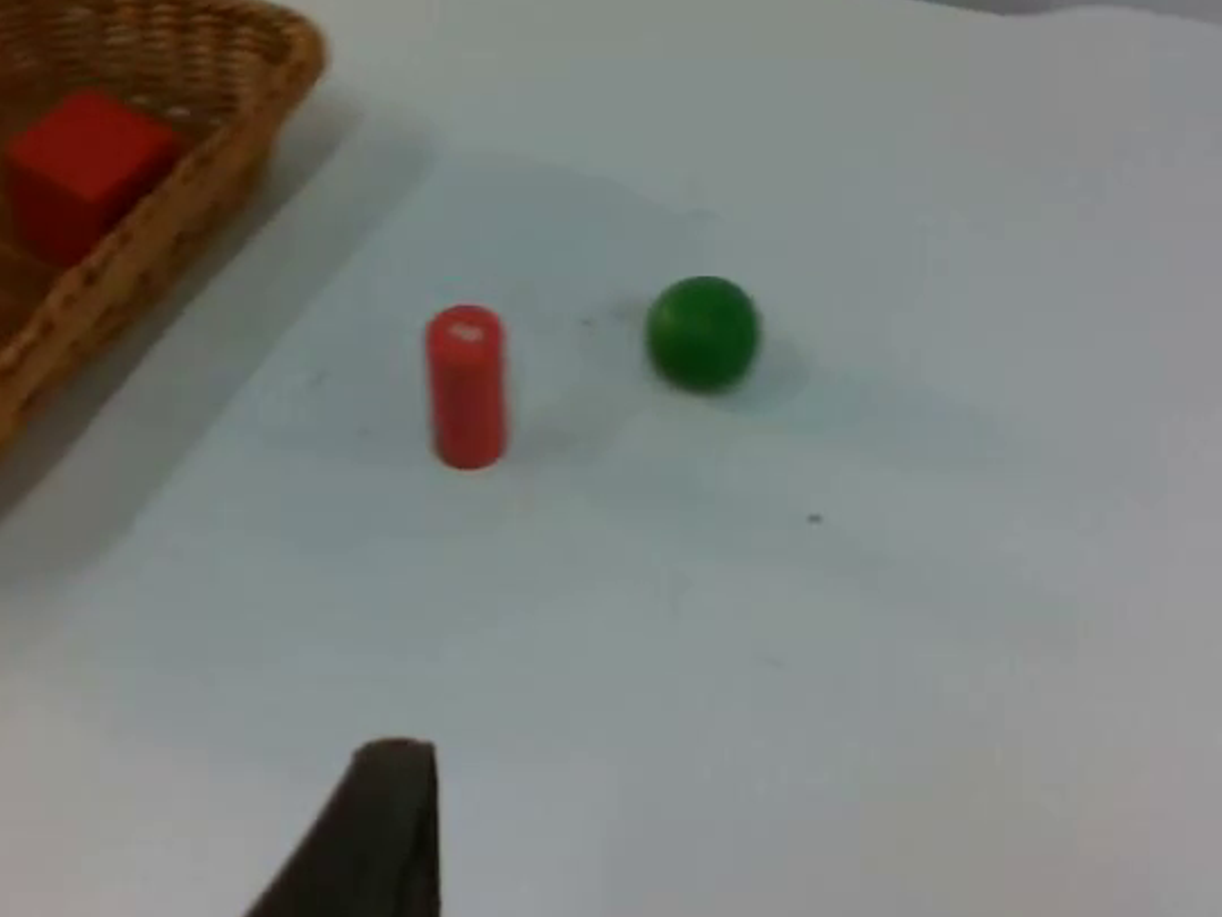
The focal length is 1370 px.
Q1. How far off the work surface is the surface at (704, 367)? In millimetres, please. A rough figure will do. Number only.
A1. 20

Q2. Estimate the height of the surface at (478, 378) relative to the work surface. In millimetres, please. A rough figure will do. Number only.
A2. 51

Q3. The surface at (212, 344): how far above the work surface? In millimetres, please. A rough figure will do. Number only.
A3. 0

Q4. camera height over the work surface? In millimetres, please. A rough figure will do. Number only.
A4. 394

